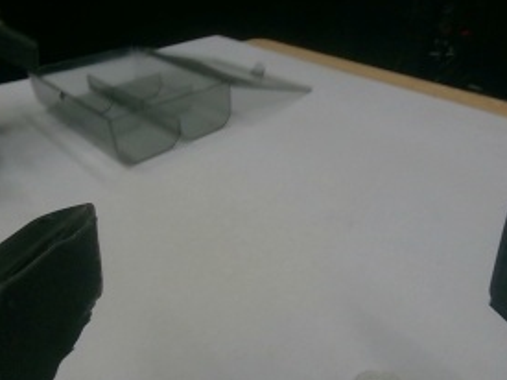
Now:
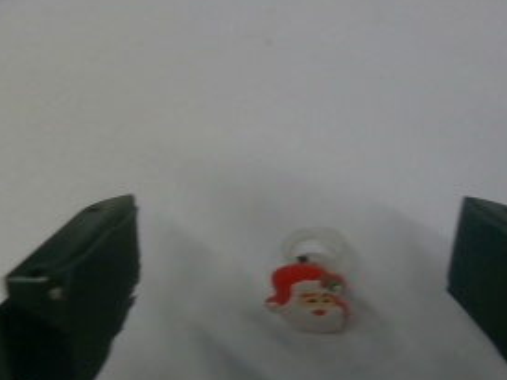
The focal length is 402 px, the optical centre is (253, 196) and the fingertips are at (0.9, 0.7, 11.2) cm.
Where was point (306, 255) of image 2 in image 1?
out of view
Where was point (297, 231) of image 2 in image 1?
[364, 372]
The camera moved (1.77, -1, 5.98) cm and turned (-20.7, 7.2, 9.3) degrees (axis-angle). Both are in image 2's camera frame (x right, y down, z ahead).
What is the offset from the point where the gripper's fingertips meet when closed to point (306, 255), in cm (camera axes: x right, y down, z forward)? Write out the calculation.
Same point in image 1: out of view, so can't triangulate
Depth ≈ 13.4 cm
Right of the camera = (x − centre x) × depth / focal length = (306 − 253) × 13.4 / 402 = 1.8 cm
Down from the camera = (y − centre y) × depth / focal length = (255 − 196) × 13.4 / 402 = 2.0 cm
Offset = (right, down, depth) − fingertips = (1.8, 2.0, 13.4) − (0.9, 0.7, 11.2) = (0.9, 1.3, 2.2) cm
Between the fingers? no
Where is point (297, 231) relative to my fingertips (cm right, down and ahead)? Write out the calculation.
Same point in image 1: (364, 372)
Lens distortion: small
Without the rotation = (364, 372) rotated by (20.7, -7.2, -9.3) degrees = (318, 201)
Shift in y = 201 − 231 = -30 px
Pixels from centre = 201 − 196 = 5 px
Depth = (focal length × move down − pixels from centre × move ahead) / shift = (402 × (-1) − 5 × 5.98) / (-30) = (-402 − 29.9) / (-30) = -431.9 / (-30) = 14.4 cm
Right of the camera = (x − centre x) × depth / focal length = (297 − 253) × 14.4 / 402 = 1.6 cm
Down from the camera = (y − centre y) × depth / focal length = (231 − 196) × 14.4 / 402 = 1.3 cm
Offset = (right, down, depth) − fingertips = (1.6, 1.3, 14.4) − (0.9, 0.7, 11.2) = (0.7, 0.6, 3.2) cm
Between the fingers? no
